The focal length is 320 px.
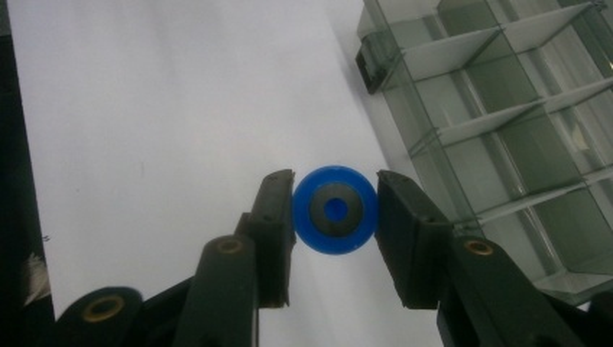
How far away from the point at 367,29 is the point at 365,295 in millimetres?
158

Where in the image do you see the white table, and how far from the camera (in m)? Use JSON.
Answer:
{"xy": [166, 109], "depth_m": 0.193}

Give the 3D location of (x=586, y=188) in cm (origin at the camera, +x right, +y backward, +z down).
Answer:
(14.1, -15.7, 0.8)

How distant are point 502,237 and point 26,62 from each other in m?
0.31

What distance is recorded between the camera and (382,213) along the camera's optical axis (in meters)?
0.09

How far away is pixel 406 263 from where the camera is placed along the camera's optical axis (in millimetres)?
72

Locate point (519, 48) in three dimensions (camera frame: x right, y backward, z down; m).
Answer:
(0.147, -0.214, -0.086)

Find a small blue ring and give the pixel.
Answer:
(334, 210)

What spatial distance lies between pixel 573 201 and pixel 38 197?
0.29m

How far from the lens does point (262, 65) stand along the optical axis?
20.5 cm

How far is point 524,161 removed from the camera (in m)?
0.19

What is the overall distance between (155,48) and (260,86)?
73mm

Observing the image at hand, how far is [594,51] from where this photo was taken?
0.641ft

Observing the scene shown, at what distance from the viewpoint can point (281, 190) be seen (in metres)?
0.09

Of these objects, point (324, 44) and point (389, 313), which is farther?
point (324, 44)

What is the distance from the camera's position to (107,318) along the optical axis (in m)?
0.05

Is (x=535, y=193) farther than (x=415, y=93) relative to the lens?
Yes

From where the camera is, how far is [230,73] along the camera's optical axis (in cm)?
20.2
